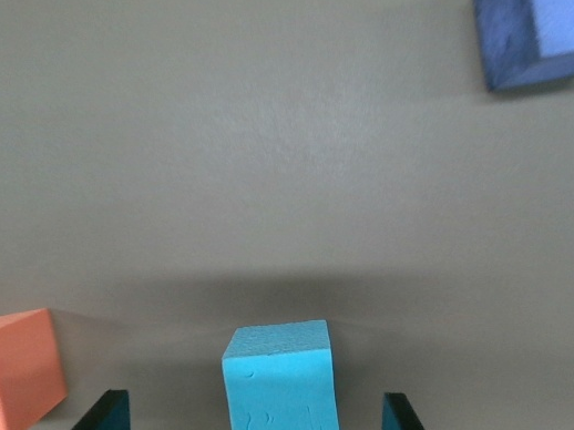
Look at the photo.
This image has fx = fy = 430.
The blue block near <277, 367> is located 5.9 centimeters from the end effector's fingertips.
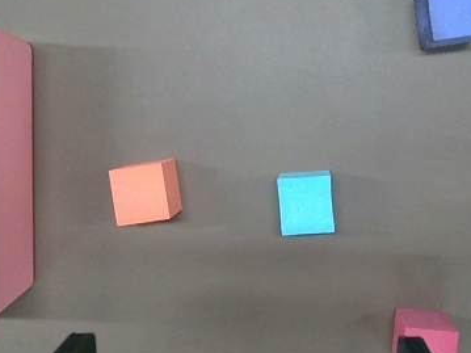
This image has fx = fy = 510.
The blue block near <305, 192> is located 38.1 centimeters from the end effector's fingertips.
